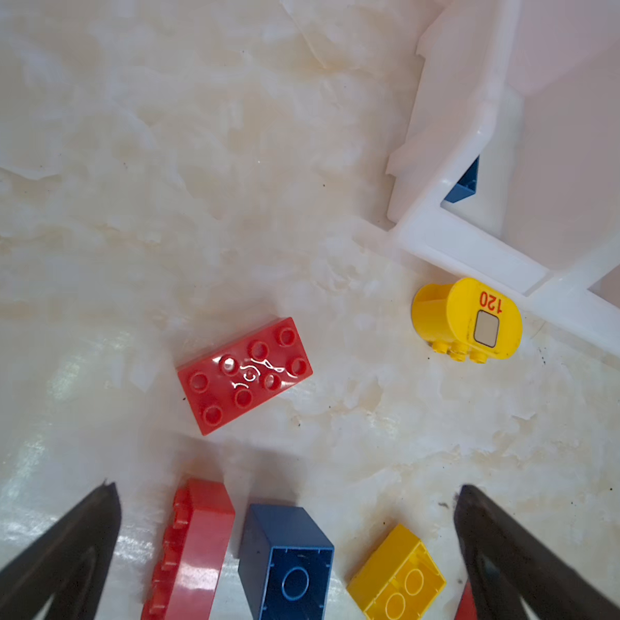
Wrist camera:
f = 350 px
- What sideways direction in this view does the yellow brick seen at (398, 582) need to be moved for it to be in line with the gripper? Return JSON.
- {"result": "left"}
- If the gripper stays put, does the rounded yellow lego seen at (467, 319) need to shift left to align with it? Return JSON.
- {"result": true}
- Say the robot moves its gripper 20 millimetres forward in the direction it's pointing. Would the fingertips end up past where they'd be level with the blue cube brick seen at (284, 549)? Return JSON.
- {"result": false}
